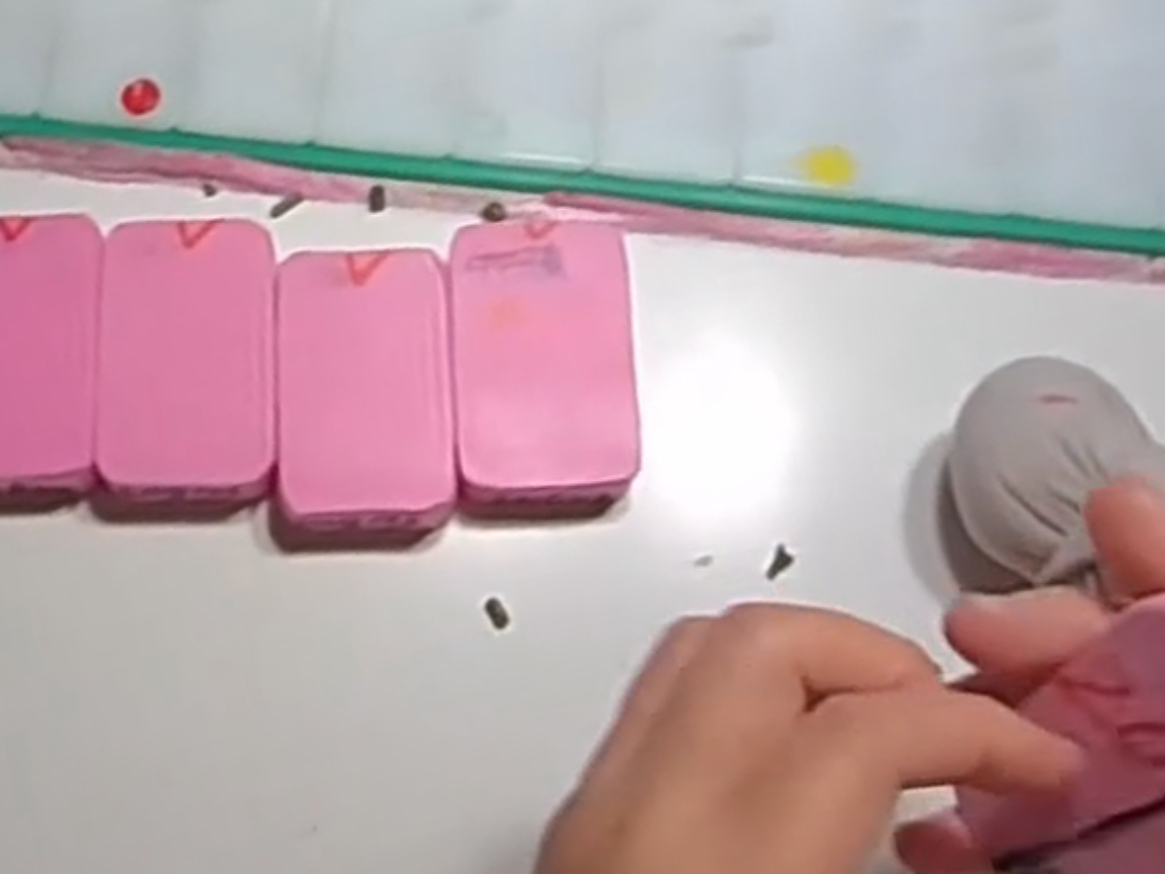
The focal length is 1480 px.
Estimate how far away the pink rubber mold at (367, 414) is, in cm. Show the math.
Edge pixels: (370, 250), (368, 544)
True size ≈ 7.5 cm
Size in the image = √((370 − 368)² + (544 − 250)²) = 294 px
Distance = focal length × true size / size in the image = 1480 × 7.5 / 294 = 37.8 cm
